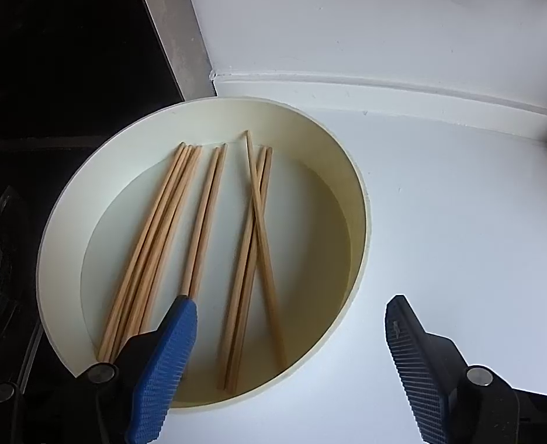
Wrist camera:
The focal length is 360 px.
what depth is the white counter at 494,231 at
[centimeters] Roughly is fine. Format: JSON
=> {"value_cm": 30}
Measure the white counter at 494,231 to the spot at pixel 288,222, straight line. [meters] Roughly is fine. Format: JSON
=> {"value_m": 0.20}
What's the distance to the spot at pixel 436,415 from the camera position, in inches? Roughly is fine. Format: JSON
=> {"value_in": 3}
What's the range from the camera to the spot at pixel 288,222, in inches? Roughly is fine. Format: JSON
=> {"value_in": 12}
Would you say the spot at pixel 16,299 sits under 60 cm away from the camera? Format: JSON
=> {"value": true}
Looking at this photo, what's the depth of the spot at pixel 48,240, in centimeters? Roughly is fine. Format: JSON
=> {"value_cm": 28}
